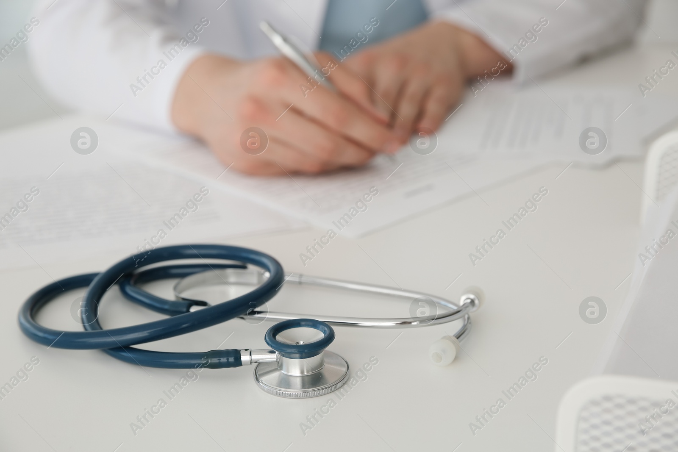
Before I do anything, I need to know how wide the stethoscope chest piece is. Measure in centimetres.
That'd be about 4.0 cm.
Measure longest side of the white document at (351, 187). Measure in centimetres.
I'd guess 28.1 cm.
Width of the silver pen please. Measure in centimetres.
roughly 1.0 cm
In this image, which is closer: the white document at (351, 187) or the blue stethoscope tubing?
It's the blue stethoscope tubing.
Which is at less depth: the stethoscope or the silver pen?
The stethoscope is closer.
